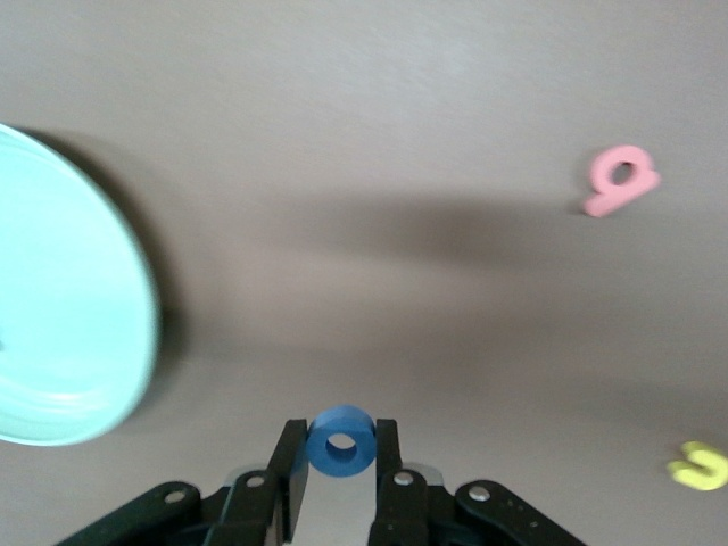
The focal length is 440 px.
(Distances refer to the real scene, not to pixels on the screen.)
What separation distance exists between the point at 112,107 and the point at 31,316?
0.14m

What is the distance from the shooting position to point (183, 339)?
0.27 metres

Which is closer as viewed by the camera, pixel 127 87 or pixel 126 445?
pixel 127 87

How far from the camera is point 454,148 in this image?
0.21 m

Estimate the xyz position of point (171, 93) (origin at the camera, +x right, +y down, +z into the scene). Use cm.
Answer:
(-10.1, -9.4, 22.4)

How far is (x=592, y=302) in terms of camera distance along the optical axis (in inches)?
8.89

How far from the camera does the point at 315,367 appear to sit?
0.26m

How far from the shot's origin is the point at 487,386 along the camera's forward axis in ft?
0.81

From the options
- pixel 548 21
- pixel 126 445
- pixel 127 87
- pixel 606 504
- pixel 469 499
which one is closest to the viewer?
pixel 469 499

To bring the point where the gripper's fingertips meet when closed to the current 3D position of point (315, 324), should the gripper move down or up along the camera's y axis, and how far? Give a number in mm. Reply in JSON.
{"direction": "up", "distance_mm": 36}

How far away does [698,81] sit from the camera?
19.0 centimetres

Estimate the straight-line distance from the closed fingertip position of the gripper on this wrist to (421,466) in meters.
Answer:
0.11

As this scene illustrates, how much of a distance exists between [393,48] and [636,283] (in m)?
0.17

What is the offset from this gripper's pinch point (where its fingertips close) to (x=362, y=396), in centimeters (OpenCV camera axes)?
(0.7, 0.8, 9.8)

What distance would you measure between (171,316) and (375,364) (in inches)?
4.96

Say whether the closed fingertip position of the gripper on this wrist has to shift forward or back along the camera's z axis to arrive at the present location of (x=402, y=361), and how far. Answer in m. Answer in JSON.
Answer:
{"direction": "forward", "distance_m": 0.087}

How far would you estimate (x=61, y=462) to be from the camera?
0.32m

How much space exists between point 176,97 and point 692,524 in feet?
1.23

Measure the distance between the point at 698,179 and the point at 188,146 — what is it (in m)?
0.25

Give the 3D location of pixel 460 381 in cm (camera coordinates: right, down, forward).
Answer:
(5.2, 5.9, 25.0)

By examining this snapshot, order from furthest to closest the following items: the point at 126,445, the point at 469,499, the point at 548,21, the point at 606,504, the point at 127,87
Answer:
the point at 126,445 → the point at 606,504 → the point at 127,87 → the point at 548,21 → the point at 469,499

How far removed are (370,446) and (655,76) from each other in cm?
19.7

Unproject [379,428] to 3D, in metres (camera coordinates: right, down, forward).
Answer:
(0.004, 0.052, 0.151)

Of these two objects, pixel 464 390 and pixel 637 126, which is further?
pixel 464 390

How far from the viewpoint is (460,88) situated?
20.4cm

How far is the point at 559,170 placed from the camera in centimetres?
20.9
